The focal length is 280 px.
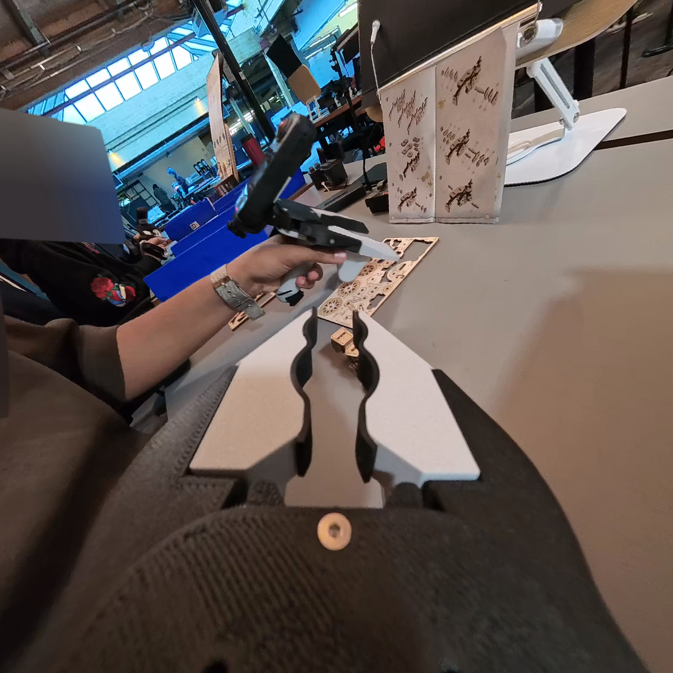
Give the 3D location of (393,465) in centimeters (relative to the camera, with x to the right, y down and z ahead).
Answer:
(1.4, 3.1, 6.8)

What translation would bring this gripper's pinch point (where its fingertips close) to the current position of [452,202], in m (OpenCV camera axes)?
(0.145, -0.153, 0.201)

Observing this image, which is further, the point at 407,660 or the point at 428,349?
the point at 428,349

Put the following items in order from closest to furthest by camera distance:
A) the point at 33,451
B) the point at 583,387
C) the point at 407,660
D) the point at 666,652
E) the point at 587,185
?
the point at 407,660, the point at 666,652, the point at 583,387, the point at 33,451, the point at 587,185

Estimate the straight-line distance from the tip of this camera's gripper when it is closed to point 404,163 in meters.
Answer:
0.344

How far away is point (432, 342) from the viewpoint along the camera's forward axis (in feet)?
0.809

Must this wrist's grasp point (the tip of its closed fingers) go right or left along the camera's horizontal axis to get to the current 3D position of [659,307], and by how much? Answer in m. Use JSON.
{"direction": "right", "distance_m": 0.205}

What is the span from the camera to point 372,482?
0.618 ft

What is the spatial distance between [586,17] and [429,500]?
38.3cm

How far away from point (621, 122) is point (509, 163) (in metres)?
0.117

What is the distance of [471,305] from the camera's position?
0.835ft

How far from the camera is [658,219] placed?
0.224 m

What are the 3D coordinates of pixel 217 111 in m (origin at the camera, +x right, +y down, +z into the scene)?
(-0.501, -0.945, 1.189)

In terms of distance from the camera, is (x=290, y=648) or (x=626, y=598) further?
(x=626, y=598)

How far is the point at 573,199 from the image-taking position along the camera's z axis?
0.941ft

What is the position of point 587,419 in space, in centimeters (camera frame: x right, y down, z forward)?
(14.0, 4.6, 15.7)

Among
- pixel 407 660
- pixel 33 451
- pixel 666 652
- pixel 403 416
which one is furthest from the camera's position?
pixel 33 451

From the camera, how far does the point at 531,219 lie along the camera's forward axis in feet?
0.976

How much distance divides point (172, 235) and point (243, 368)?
172.7 cm

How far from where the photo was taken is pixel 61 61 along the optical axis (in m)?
4.253

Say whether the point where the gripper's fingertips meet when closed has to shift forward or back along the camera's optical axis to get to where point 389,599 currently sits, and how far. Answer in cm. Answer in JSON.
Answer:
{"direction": "back", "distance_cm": 11.0}

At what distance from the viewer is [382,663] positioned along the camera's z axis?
1.46 inches

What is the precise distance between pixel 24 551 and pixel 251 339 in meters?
0.275

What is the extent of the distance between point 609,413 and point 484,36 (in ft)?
1.100

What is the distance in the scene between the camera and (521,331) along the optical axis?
21.3cm

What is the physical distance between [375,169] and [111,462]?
0.772 metres

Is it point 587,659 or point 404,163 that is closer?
point 587,659
